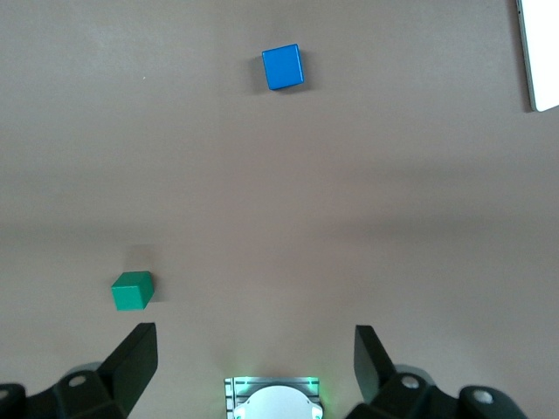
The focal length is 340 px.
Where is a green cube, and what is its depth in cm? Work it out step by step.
Position in the image: (133, 288)
Edges: (112, 291), (153, 291)
Apparent size = 153 - 112 = 41 px
Real size ≈ 6.8 cm
Distance from the camera = focal length * real size / apparent size = 340 * 6.8 / 41 = 56.4 cm
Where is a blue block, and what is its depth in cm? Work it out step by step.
Position in the image: (282, 61)
Edges: (279, 47), (287, 86)
Apparent size = sqrt((287 - 279)^2 + (86 - 47)^2) = 40 px
Real size ≈ 5.1 cm
Distance from the camera = focal length * real size / apparent size = 340 * 5.1 / 40 = 43.3 cm
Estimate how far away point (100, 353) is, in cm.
67.2
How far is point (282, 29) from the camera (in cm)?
47.9
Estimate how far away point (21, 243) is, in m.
0.59
